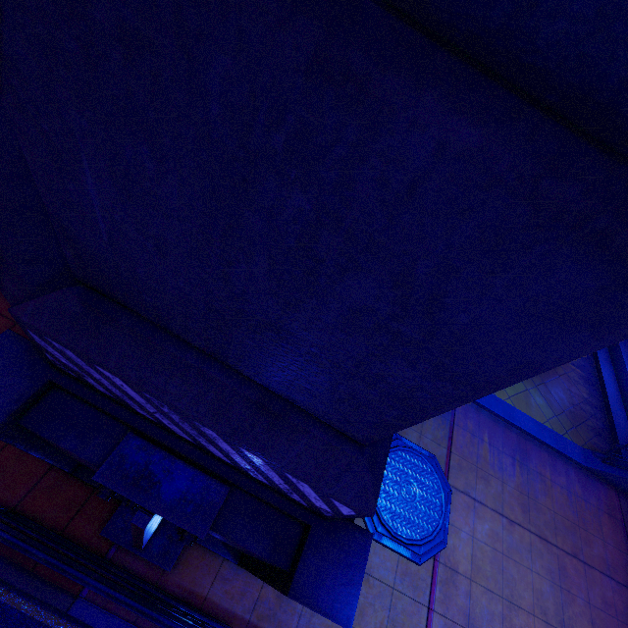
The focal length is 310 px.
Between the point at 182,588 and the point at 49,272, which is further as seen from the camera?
the point at 182,588

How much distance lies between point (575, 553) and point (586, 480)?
6.57 ft

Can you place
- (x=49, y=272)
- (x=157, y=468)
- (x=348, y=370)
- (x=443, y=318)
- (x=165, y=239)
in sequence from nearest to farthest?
(x=443, y=318), (x=165, y=239), (x=348, y=370), (x=157, y=468), (x=49, y=272)

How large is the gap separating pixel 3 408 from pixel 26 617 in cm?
339

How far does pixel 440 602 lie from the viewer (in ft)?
17.7

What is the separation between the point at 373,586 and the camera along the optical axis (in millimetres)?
5188

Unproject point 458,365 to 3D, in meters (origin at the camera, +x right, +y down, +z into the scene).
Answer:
(0.55, 0.20, 1.19)

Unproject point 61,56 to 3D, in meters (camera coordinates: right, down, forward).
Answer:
(-0.74, -0.76, 0.92)

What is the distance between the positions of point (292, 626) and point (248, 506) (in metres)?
3.17

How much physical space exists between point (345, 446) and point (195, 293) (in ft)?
4.60

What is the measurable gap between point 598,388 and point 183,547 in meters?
12.4

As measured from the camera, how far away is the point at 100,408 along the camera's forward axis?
2883 millimetres

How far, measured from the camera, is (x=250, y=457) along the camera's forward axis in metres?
2.43

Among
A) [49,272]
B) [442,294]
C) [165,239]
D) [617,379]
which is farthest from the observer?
[617,379]

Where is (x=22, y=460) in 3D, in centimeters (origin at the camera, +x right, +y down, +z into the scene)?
(-417, 210, 449)

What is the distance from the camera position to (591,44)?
477mm

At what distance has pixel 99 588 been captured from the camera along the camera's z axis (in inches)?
127

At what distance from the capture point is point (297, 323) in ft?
4.57

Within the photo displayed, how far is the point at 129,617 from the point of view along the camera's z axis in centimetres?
406

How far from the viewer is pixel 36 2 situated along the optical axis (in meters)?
0.84

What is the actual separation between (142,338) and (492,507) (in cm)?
783

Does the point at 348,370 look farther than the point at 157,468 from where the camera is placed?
No

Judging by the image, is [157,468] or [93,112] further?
[157,468]
